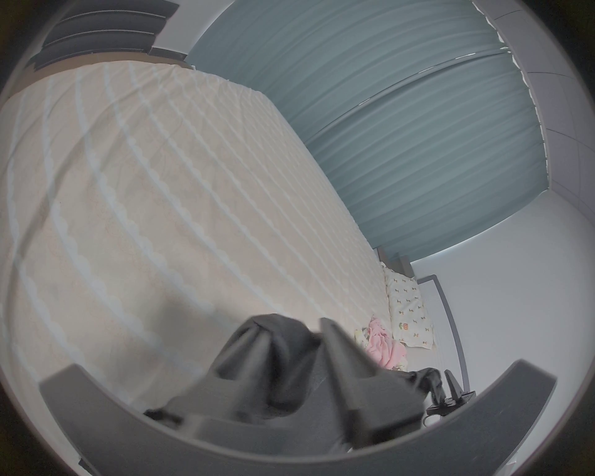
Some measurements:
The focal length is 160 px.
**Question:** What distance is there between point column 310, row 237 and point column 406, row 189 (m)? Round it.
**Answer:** Just about 1.3 m.

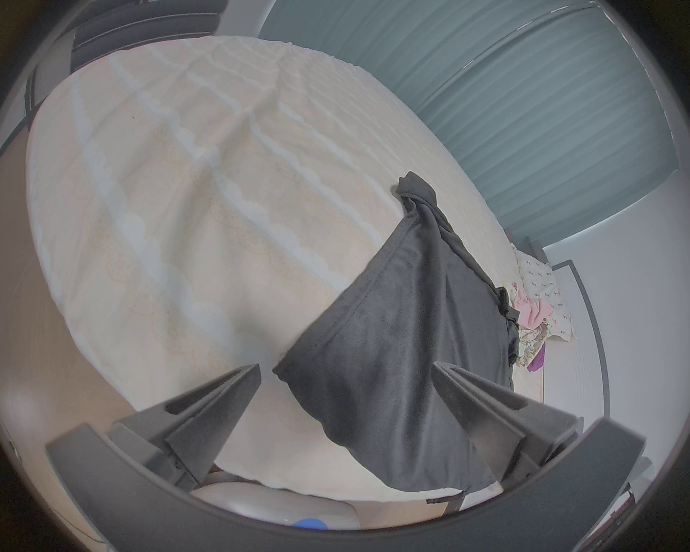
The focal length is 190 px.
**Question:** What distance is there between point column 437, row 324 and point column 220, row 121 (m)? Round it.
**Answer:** Just about 0.3 m.

